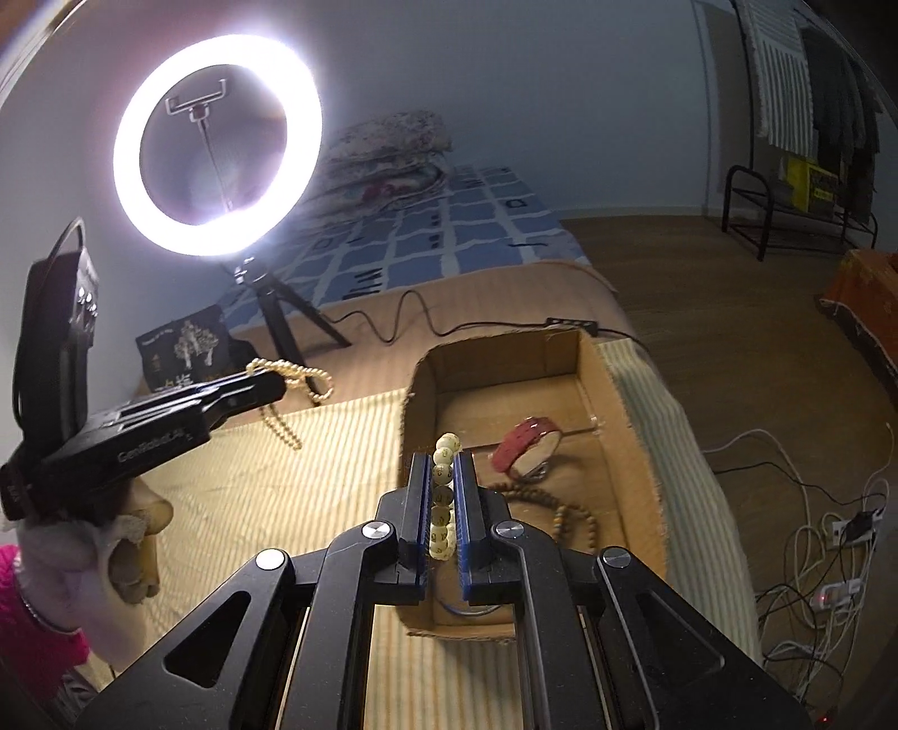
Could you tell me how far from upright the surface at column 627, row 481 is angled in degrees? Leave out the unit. 9
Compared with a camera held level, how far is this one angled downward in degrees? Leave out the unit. 40
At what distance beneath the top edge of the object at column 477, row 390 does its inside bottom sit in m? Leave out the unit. 0.057
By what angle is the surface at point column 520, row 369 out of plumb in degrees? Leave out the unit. 10
